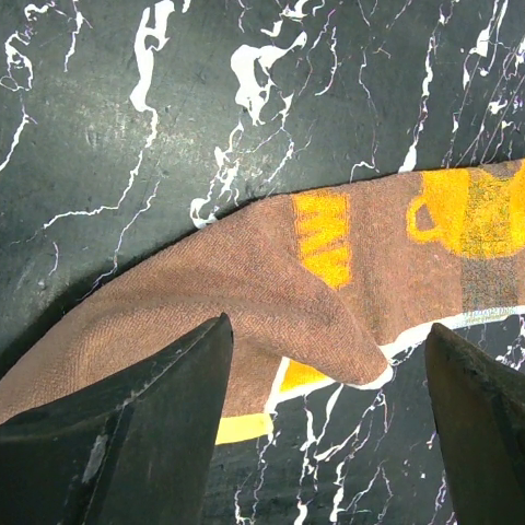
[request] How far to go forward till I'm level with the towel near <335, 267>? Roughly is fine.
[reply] 0.11m
